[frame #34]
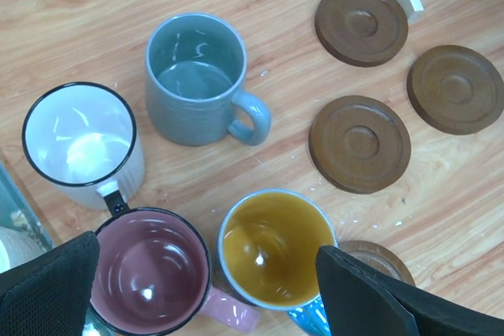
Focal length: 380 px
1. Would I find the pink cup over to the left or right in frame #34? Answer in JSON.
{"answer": "left"}
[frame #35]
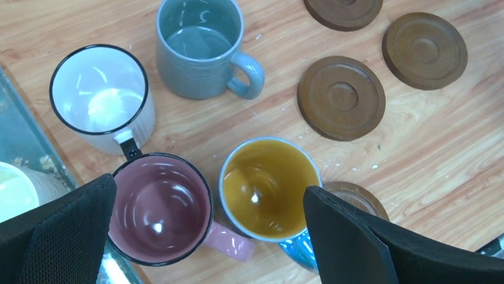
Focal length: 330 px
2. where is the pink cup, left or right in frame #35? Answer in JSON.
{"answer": "left"}
